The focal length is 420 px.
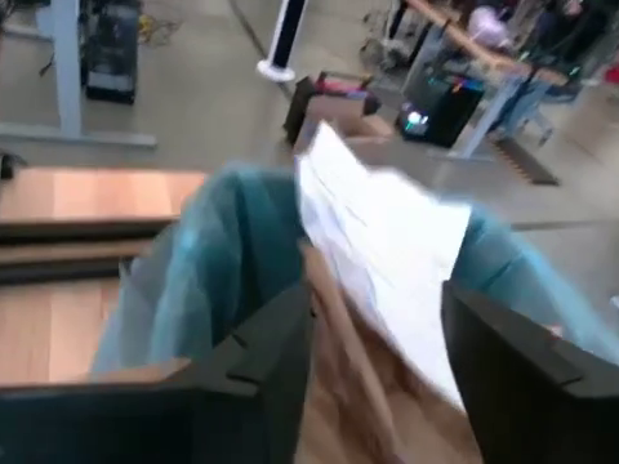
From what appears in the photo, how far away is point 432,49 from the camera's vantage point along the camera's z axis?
3267mm

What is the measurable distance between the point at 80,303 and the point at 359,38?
4.555 m

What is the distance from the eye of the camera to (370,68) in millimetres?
3819

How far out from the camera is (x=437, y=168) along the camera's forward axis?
9.476ft

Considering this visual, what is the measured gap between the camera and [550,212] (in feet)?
9.589

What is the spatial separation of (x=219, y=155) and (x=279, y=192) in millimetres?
2132

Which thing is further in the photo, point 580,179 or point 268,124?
point 580,179

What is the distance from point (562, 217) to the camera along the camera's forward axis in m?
2.917

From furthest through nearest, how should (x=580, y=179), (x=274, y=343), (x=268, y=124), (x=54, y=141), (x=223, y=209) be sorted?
(x=580, y=179) > (x=268, y=124) > (x=54, y=141) > (x=223, y=209) > (x=274, y=343)

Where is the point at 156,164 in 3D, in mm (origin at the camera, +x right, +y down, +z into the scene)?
(-727, -326, 2059)

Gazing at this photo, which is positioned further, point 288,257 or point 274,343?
point 288,257

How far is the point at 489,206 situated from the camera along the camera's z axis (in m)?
2.711

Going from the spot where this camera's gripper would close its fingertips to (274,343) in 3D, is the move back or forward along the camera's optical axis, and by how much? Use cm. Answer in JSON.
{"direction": "back", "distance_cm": 3.8}

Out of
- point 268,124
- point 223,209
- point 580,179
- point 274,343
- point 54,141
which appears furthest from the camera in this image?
point 580,179

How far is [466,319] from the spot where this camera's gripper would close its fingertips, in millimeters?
26

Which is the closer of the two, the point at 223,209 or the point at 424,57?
the point at 223,209

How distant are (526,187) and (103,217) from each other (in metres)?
3.230

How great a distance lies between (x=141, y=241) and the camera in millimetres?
510

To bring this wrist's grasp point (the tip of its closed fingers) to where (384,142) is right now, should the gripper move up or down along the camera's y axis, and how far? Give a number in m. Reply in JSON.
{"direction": "up", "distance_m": 0.553}

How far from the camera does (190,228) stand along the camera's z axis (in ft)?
0.594

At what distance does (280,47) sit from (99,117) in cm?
148.5

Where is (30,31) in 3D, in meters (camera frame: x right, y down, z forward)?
(-1.566, -1.131, 2.461)

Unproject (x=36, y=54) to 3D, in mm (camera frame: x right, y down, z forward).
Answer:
(-1483, -970, 2382)

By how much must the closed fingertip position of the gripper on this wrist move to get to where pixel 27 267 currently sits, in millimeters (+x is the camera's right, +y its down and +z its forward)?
(-299, 17, 328)

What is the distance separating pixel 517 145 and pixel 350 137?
2.116 metres

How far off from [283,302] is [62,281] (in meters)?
0.436

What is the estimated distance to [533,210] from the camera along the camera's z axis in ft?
9.381
